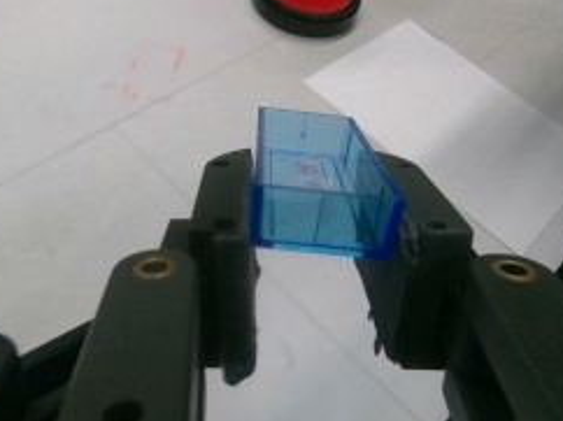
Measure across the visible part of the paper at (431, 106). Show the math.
True size ≈ 14.6 cm
Edge pixels: (359, 51), (562, 206)
Size in pixels = sqrt((562 - 359)^2 + (206 - 51)^2) = 255 px
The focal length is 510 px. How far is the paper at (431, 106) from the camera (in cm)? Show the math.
Depth = focal length * true size / size in pixels = 510 * 14.6 / 255 = 29.2 cm
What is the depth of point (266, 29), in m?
0.305
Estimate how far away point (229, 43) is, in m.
0.293
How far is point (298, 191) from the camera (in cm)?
8.9
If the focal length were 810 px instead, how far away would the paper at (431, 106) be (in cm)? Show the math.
Depth = focal length * true size / size in pixels = 810 * 14.6 / 255 = 46.4 cm
